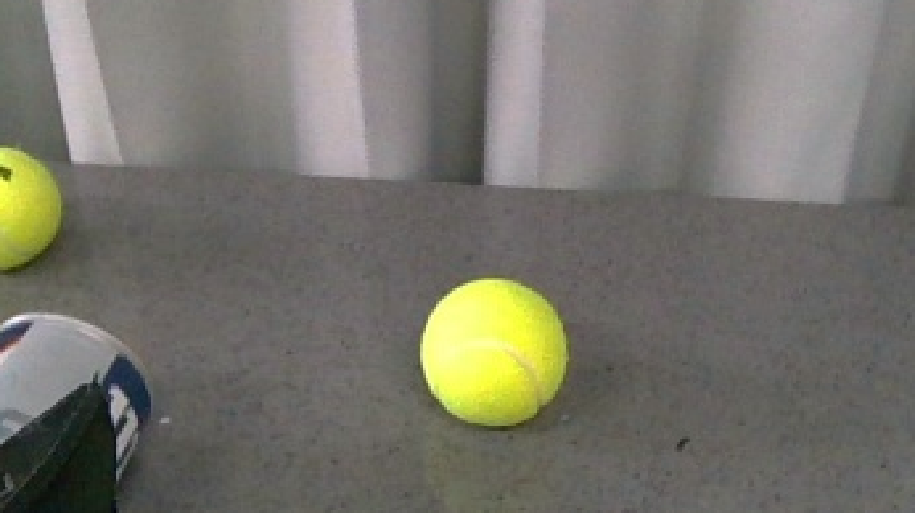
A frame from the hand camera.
Suppose a sheet of paper hides the photo's left half. Would most of the can @ x=40, y=358 be hidden? Format: JSON
Answer: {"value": "yes"}
Shifting the gripper to the camera's left: is that moving closer to the can @ x=40, y=358? Format: JSON
Answer: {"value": "yes"}
